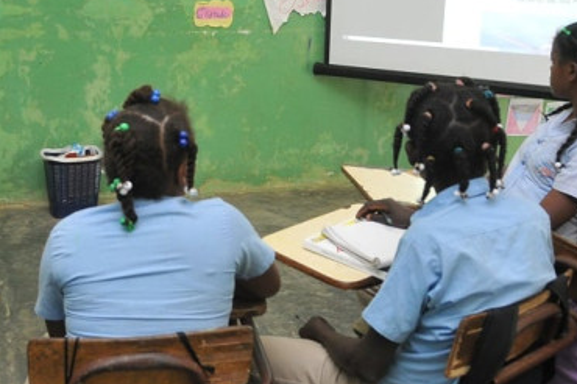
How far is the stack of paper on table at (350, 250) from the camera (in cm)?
208.6
